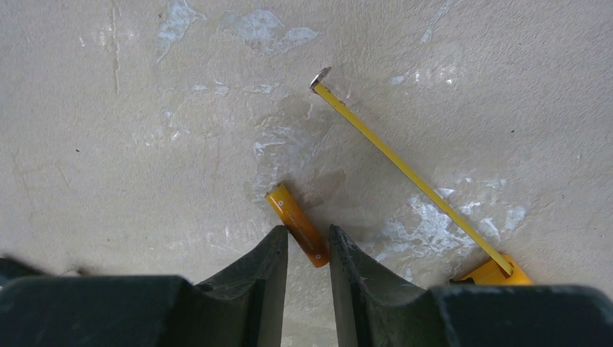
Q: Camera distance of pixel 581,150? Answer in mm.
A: It's roughly 124 millimetres from the lens.
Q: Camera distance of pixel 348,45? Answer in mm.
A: It's roughly 125 millimetres from the lens.
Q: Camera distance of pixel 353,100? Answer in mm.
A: It's roughly 131 millimetres from the lens.
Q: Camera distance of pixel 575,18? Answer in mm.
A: It's roughly 110 millimetres from the lens.
